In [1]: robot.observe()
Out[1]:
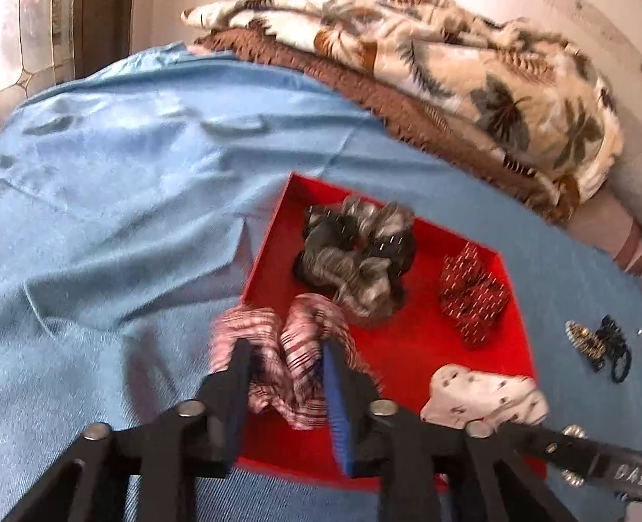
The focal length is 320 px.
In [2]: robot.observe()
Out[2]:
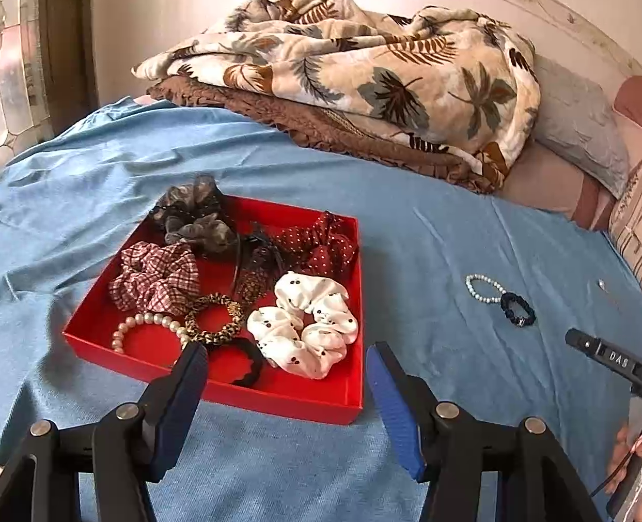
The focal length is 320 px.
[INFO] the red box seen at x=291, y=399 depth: 20 cm
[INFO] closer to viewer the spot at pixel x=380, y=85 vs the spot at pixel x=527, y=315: the spot at pixel x=527, y=315
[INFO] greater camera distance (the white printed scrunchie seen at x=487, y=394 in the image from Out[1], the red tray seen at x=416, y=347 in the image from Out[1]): the red tray
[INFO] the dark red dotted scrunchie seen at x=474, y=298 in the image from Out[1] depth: 25 cm
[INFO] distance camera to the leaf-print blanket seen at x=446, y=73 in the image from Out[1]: 44 cm
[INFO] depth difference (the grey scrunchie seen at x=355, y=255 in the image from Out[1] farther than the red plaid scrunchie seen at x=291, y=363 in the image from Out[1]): 9 cm
